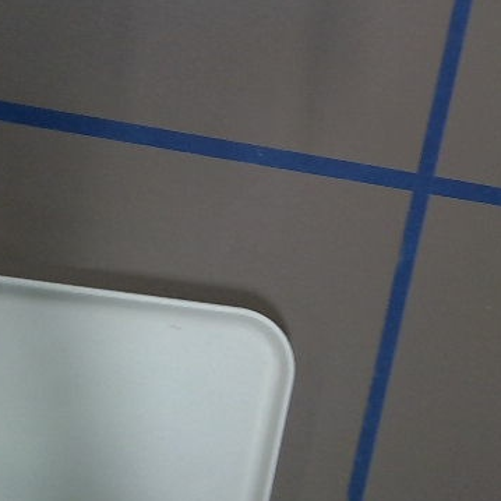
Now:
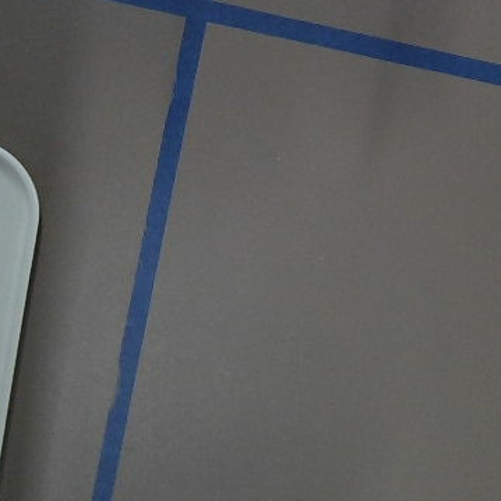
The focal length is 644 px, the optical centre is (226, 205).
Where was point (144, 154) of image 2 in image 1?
[375, 310]
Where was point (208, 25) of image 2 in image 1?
[430, 197]
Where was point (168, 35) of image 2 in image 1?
[396, 207]
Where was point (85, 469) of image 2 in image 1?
out of view
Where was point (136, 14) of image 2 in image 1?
[370, 191]
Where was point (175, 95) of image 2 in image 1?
[401, 258]
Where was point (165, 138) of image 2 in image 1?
[393, 295]
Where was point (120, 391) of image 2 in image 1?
out of view
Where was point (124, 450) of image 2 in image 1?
out of view
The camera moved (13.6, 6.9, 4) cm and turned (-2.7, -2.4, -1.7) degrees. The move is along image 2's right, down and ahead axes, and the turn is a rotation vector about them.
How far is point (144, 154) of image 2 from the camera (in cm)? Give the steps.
In image 1: (375, 310)
Lens distortion: small
Without the rotation = (375, 310) rotated by (2.7, 2.4, 1.7) degrees = (400, 285)
Parallax in x = 400 - 144 = 256 px
Pixels from centre = 400 - 226 = 174 px
Depth = (focal length * move right - pixels from centre * move ahead) / parallax = (644 * 13.6 - 174 * 4) / 256 = (8758.4 - 696) / 256 = 8062.4 / 256 = 31.5 cm
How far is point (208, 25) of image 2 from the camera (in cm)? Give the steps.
In image 1: (430, 197)
Lens distortion: small
Without the rotation = (430, 197) rotated by (2.7, 2.4, 1.7) degrees = (461, 173)
Parallax in x = 461 - 208 = 253 px
Pixels from centre = 461 - 226 = 235 px
Depth = (focal length * move right - pixels from centre * move ahead) / parallax = (644 * 13.6 - 235 * 4) / 253 = (8758.4 - 940) / 253 = 7818.4 / 253 = 30.9 cm
